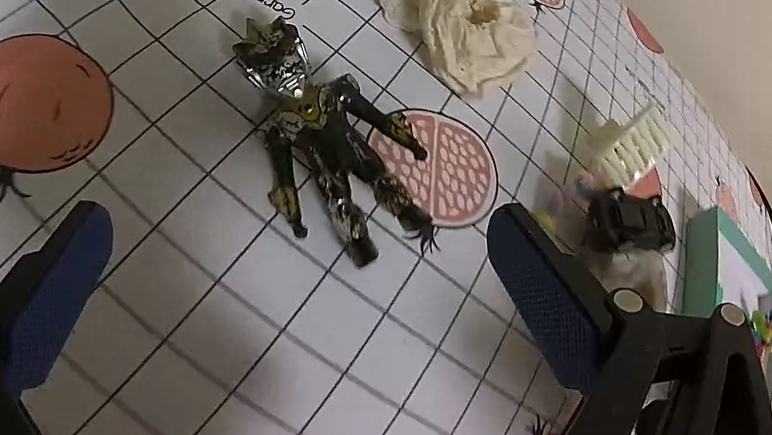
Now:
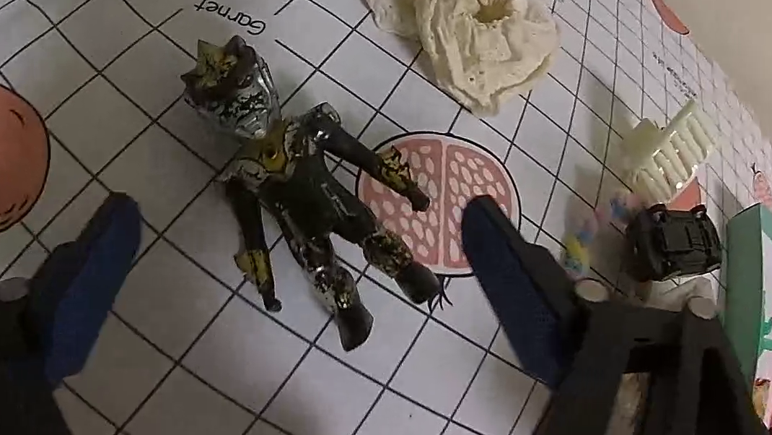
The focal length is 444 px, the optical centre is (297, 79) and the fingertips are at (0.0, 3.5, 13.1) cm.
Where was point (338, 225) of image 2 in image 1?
[357, 167]
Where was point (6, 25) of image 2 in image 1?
out of view
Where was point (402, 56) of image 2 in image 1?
[405, 47]
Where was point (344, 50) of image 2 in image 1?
[358, 38]
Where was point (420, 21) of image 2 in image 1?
[422, 19]
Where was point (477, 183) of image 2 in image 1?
[462, 155]
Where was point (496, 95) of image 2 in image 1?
[482, 83]
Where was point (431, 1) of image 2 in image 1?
[433, 3]
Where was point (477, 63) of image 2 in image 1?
[468, 57]
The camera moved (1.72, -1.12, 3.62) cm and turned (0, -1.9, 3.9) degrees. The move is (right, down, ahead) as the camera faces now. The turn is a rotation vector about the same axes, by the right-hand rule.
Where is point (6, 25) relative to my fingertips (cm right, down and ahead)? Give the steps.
Same point in image 1: out of view, so can't triangulate
Depth by eye ≈ 15.4 cm
Right of the camera ≈ -12.0 cm
Down from the camera ≈ -2.2 cm
Offset = (right, down, depth) - fingertips = (-12.0, -2.2, 15.4) - (0.0, 3.5, 13.1) = (-12.0, -5.7, 2.3) cm
Would the fingertips close on that exact spot? no
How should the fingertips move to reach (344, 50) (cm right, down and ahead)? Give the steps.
Same point in image 1: (358, 38)
Lens distortion: small
Corrected for the turn = (358, 38) rotated by (0, 1.9, -3.9) degrees = (370, 33)
Disparity in x = 370 - 344 = 26 px
Pixels from centre = 370 - 297 = 73 px
Depth = (focal length × move right - pixels from centre × move ahead) / disparity = (444 × 1.72 - 73 × 3.62) / 26 = (763.68 - 264.26) / 26 = 499.42 / 26 = 19.2 cm
Right of the camera = (x - centre x) × depth / focal length = (344 - 297) × 19.2 / 444 = 2.0 cm
Down from the camera = (y - centre y) × depth / focal length = (50 - 79) × 19.2 / 444 = -1.3 cm
Offset = (right, down, depth) - fingertips = (2.0, -1.3, 19.2) - (0.0, 3.5, 13.1) = (2.0, -4.8, 6.1) cm
Would the fingertips close on that exact spot? no
